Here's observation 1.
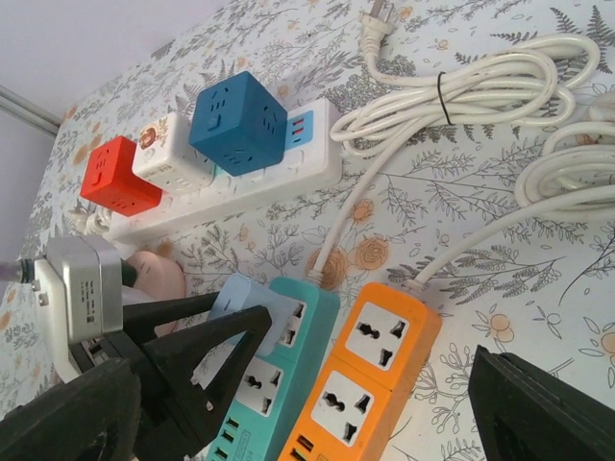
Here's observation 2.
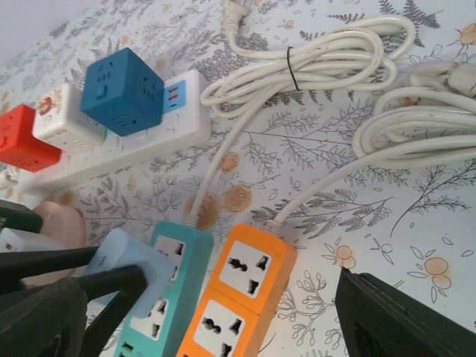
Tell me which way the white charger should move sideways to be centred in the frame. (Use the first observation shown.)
Right
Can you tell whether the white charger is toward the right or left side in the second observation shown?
Left
